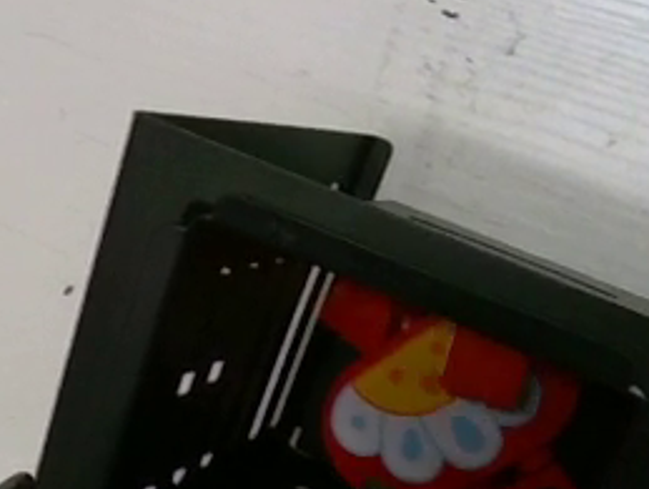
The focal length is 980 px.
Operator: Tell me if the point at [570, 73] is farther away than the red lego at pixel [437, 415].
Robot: Yes
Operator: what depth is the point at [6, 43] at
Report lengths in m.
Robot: About 0.328 m
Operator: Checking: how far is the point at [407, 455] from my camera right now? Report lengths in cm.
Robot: About 22.1 cm
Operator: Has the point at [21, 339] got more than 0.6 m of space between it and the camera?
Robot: No
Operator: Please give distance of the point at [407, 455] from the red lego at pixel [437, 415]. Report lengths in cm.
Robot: About 1.2 cm
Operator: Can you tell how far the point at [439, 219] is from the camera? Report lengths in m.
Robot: About 0.281 m
